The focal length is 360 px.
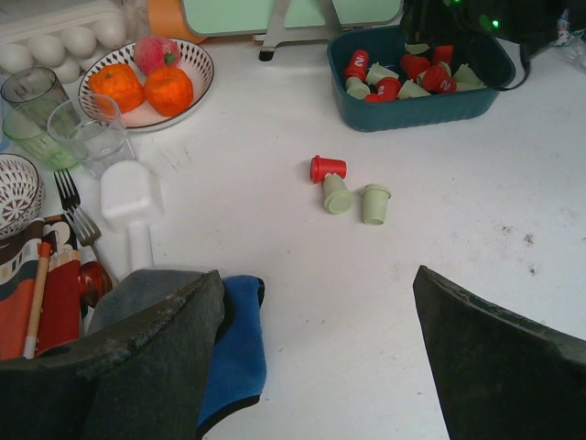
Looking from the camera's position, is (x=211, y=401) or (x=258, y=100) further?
(x=258, y=100)

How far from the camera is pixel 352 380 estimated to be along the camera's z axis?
14.04 inches

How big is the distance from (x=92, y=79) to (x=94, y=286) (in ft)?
1.006

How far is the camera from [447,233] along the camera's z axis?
432 mm

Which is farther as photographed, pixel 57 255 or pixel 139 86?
pixel 139 86

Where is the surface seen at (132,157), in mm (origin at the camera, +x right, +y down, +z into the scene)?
(-221, -88, 488)

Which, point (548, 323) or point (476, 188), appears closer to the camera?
point (548, 323)

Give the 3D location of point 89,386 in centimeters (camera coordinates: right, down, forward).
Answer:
(-3.6, 2.9, 6.3)

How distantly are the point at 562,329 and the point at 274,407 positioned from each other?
0.310 meters

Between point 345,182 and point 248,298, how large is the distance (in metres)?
0.202

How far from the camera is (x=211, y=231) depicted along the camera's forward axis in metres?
0.448

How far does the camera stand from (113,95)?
50.6 centimetres

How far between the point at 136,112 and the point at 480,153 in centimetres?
50.2

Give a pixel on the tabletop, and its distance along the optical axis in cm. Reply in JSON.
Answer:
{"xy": [302, 275], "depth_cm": 41.4}

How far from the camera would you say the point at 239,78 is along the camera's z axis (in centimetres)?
58.9

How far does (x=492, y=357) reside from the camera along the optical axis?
0.085 metres

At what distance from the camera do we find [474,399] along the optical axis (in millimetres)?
92

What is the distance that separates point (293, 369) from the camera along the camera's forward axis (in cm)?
36.4
